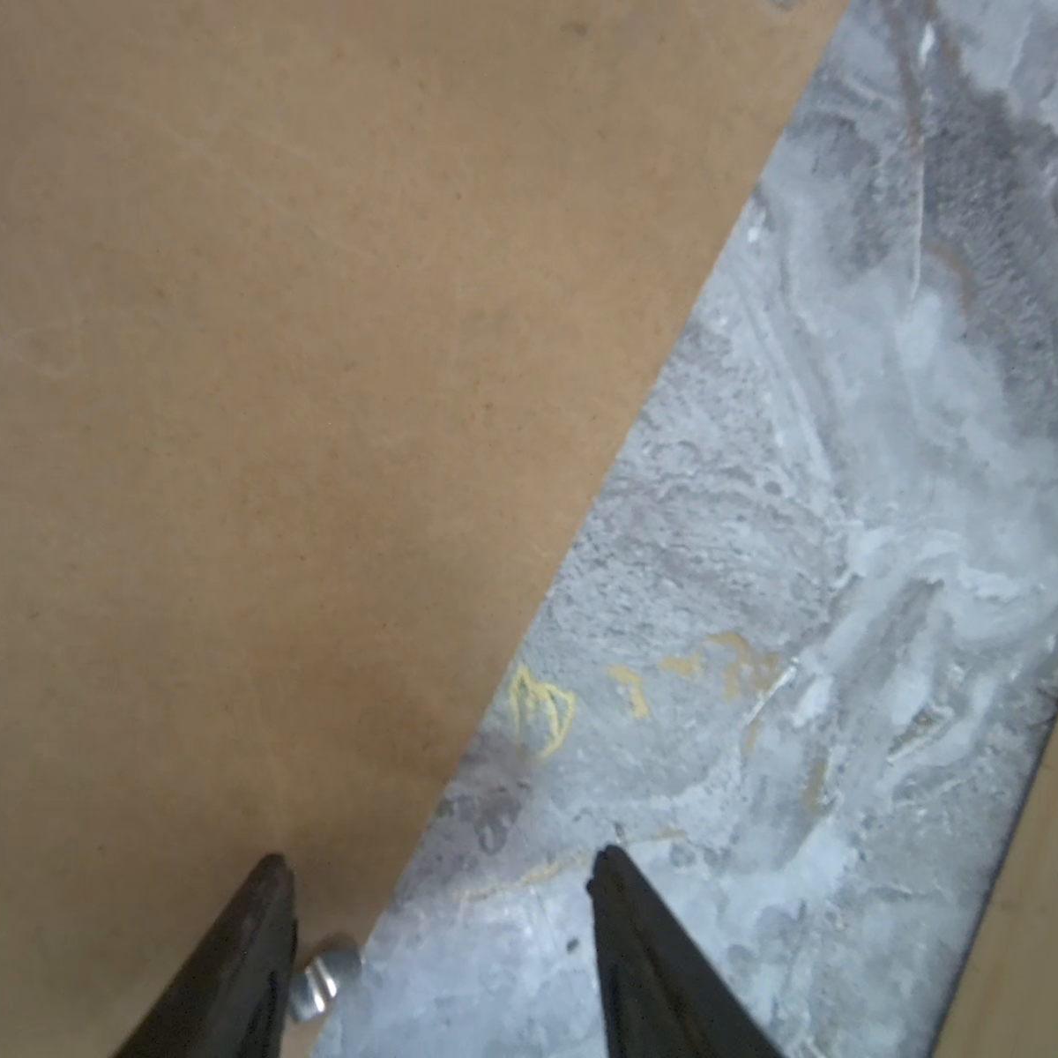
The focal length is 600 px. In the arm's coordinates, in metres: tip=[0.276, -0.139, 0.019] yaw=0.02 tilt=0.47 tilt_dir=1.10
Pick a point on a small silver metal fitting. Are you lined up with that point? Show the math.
Small silver metal fitting: pixel (324, 979)
Going straight down, the gripper lands at: (421, 845)
Gap right in the image ≈ -0.017 m
Gap up in the image ≈ -0.021 m
Image right, in the arm's axes = (cos(yaw), sin(yaw)) = (cos(0.02), sin(0.02)) = (1.000, 0.020)
Image up, in the arm's axes = (-sin(yaw), cos(yaw)) = (-0.020, 1.000)
Move = gap right × image right + gap up × image up = -0.017 × (1.000, 0.020) + (-0.021) × (-0.020, 1.000) = (-0.017, -0.021) m
Target = tip + move = (0.276, -0.139) + (-0.017, -0.021) = (0.259, -0.160) m
Length of the move = √((-0.017)² + (-0.021)²) = 0.027 m
Lined up (within 0.02 m)? 0.027 ≥ 0.02, so no
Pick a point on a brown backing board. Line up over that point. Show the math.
Brown backing board: pixel (26, 413)
Going straight down, the gripper lands at: (421, 845)
Gap right in the image ≈ -0.060 m
Gap up in the image ≈ 0.070 m
Image right, in the arm's axes = (cos(yaw), sin(yaw)) = (cos(0.02), sin(0.02)) = (1.000, 0.020)
Image up, in the arm's axes = (-sin(yaw), cos(yaw)) = (-0.020, 1.000)
Move = gap right × image right + gap up × image up = -0.060 × (1.000, 0.020) + 0.070 × (-0.020, 1.000) = (-0.061, 0.069) m
Target = tip + move = (0.276, -0.139) + (-0.061, 0.069) = (0.215, -0.070) m
Length of the move = √((-0.061)² + 0.069²) = 0.092 m
Lined up before the move (within 0.02 m)? 0.092 ≥ 0.02, so no
